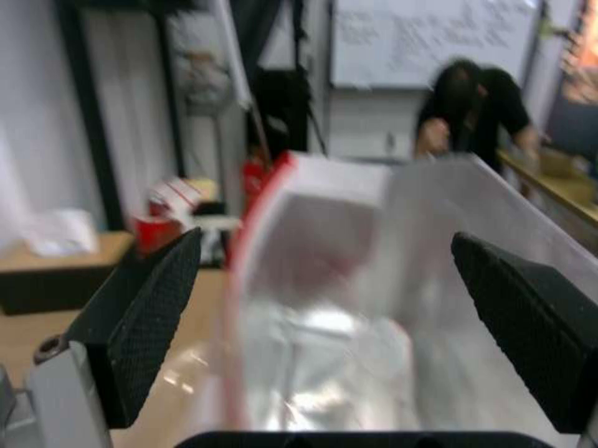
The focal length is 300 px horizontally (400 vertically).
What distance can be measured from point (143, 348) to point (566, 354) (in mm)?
103

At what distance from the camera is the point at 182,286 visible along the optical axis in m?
0.102

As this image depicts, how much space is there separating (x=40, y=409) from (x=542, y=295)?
11.6 centimetres

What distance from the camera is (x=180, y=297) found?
101 millimetres

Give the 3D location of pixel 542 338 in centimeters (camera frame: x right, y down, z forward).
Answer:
(6.2, 2.0, 7.6)

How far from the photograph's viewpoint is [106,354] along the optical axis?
0.066 metres

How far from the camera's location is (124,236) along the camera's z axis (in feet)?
2.174

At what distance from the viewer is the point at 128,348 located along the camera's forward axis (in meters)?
0.072

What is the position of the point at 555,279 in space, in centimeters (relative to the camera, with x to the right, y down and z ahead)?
(7.2, 1.0, 8.4)

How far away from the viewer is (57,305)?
515 millimetres

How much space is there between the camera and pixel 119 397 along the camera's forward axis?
6.9cm

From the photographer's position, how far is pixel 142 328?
77mm

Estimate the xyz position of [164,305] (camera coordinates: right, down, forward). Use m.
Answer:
(-0.040, 0.017, 0.089)

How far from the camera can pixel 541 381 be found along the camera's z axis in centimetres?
7.8
